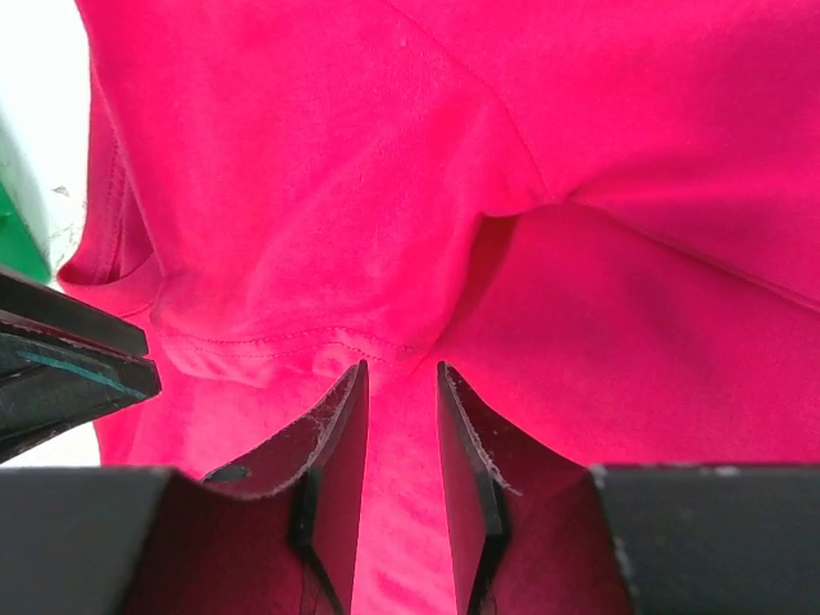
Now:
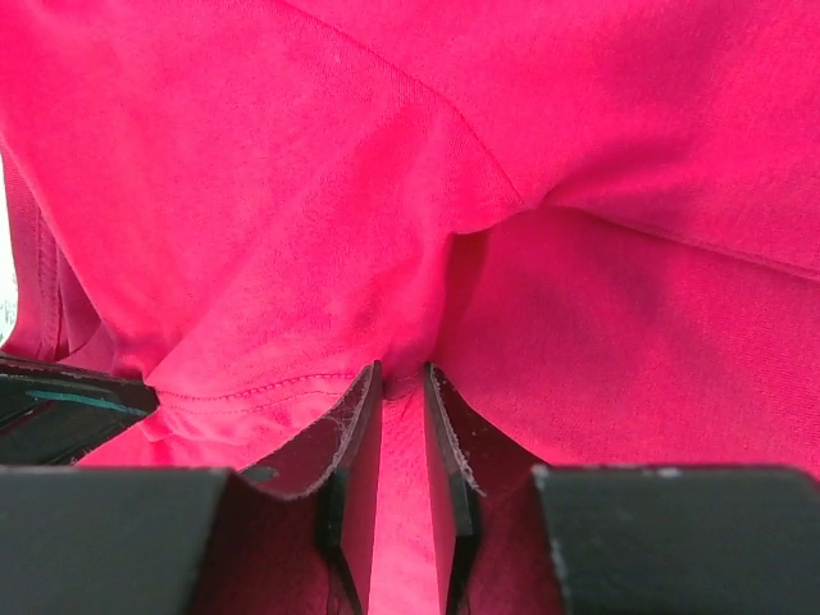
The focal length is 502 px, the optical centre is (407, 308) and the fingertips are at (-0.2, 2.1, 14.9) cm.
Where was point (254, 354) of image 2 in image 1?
[289, 303]
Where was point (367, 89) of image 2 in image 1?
[425, 73]
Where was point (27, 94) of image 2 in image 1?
[122, 36]
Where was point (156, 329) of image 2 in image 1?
[202, 269]
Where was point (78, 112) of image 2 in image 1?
[164, 59]
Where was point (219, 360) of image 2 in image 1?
[254, 306]
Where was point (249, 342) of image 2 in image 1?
[285, 292]
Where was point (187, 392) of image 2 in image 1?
[217, 336]
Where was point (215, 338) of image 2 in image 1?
[255, 285]
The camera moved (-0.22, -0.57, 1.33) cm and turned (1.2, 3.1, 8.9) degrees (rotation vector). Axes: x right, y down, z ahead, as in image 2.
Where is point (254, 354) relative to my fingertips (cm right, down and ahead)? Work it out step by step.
In image 1: (289, 303)
Lens distortion: small
Without the rotation = (289, 303) rotated by (-1.2, -3.1, -8.9) degrees = (261, 334)
Parallax in y = 334 - 354 = -20 px
Pixels from centre = 334 - 308 = 26 px
Depth = (focal length · move down - pixels from centre · move ahead) / parallax = (502 · (-0.57) - 26 · 1.33) / (-20) = (-286.14 - 34.58) / (-20) = -320.72 / (-20) = 16.0 cm
Right of the camera = (x - centre x) · depth / focal length = (254 - 407) · 16.0 / 502 = -4.9 cm
Down from the camera = (y - centre y) · depth / focal length = (354 - 308) · 16.0 / 502 = 1.5 cm
Offset = (right, down, depth) - fingertips = (-4.9, 1.5, 16.0) - (-0.2, 2.1, 14.9) = (-4.7, -0.6, 1.1) cm
Is that point where the fingertips would close? maybe
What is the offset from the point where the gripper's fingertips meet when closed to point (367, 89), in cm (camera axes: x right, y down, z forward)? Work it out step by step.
In image 1: (425, 73)
Lens distortion: small
Without the rotation = (425, 73) rotated by (-1.2, -3.1, -8.9) degrees = (362, 87)
Parallax in x = 362 - 367 = -5 px, too small to triangulate
Depth ≈ 13.0 cm
Right of the camera = (x - centre x) · depth / focal length = (367 - 407) · 13.0 / 502 = -1.0 cm
Down from the camera = (y - centre y) · depth / focal length = (89 - 308) · 13.0 / 502 = -5.7 cm
Offset = (right, down, depth) - fingertips = (-1.0, -5.7, 13.0) - (-0.2, 2.1, 14.9) = (-0.8, -7.8, -1.9) cm
Is that point where the fingertips would close? no
